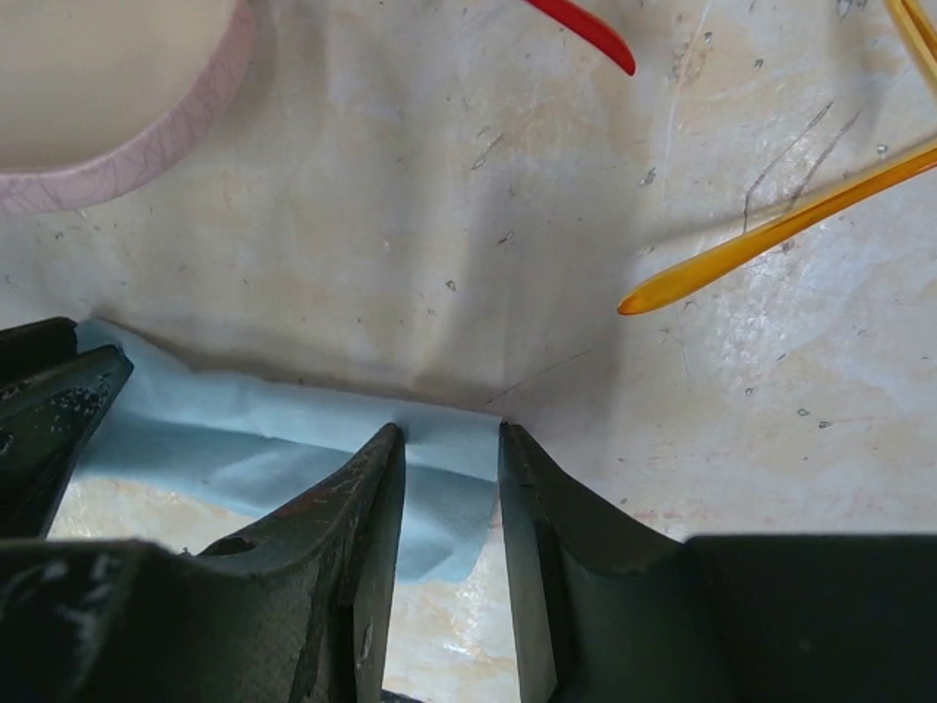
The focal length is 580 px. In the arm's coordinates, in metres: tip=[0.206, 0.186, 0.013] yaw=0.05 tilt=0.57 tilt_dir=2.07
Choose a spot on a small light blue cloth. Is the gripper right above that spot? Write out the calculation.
Small light blue cloth: pixel (232, 440)
Spot straight below the gripper: (458, 427)
Gap right in the picture: about -0.069 m
Gap up in the picture: about -0.013 m
Picture right, in the arm's axes = (cos(yaw), sin(yaw)) = (cos(0.05), sin(0.05)) = (0.999, 0.050)
Picture up, in the arm's axes = (-sin(yaw), cos(yaw)) = (-0.050, 0.999)
Move = gap right * picture right + gap up * picture up = -0.069 * (0.999, 0.050) + (-0.013) * (-0.050, 0.999) = (-0.068, -0.016) m
Goal = tip + move = (0.206, 0.186) + (-0.068, -0.016) = (0.138, 0.170) m
Length of the move = sqrt((-0.068)^2 + (-0.016)^2) = 0.070 m
Lined up (within 0.02 m)? 0.070 >= 0.02, so no
